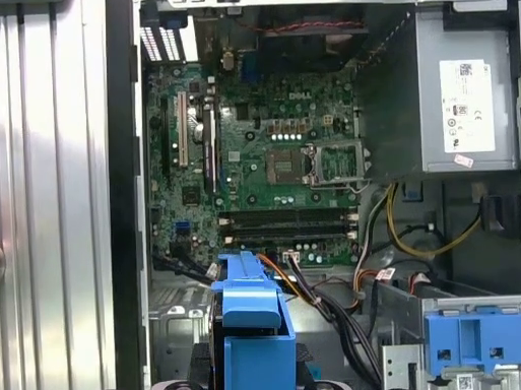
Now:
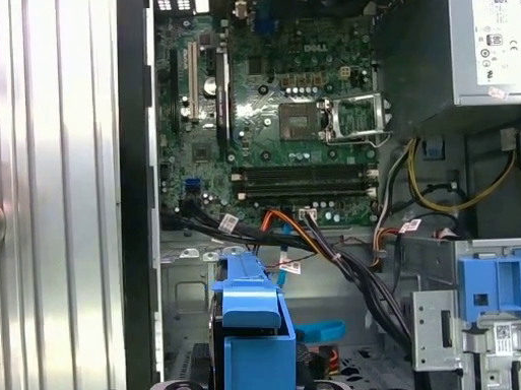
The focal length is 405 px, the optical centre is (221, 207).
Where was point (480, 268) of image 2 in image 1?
[444, 325]
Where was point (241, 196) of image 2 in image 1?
[228, 240]
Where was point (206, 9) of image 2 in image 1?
[195, 58]
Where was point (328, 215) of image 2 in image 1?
[311, 257]
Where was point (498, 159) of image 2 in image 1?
[471, 207]
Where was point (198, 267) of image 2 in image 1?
[188, 304]
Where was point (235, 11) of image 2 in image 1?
[222, 61]
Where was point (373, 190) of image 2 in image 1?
[353, 234]
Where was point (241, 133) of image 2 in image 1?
[228, 178]
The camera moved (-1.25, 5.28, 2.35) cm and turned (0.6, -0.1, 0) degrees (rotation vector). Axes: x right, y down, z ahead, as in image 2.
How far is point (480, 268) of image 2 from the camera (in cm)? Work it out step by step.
Same point in image 1: (444, 325)
Lens distortion: small
With the camera's turn undone = (444, 325) rotated by (-0.6, 0.1, 0) degrees = (446, 330)
Disparity in y = 330 - 268 = 62 px
Pixels from centre = 330 - 207 = 123 px
Depth = (focal length * move down - pixels from centre * move ahead) / disparity = (405 * 5.28 - 123 * 2.35) / 62 = (2138.4 - 289.05) / 62 = 1849.35 / 62 = 29.8 cm
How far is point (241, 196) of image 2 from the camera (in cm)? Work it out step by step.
Same point in image 1: (228, 240)
Lens distortion: small
With the camera's turn undone = (228, 240) rotated by (-0.6, 0.1, 0) degrees = (229, 244)
Disparity in y = 244 - 196 = 48 px
Pixels from centre = 244 - 207 = 37 px
Depth = (focal length * move down - pixels from centre * move ahead) / disparity = (405 * 5.28 - 37 * 2.35) / 48 = (2138.4 - 86.95) / 48 = 2051.45 / 48 = 42.7 cm
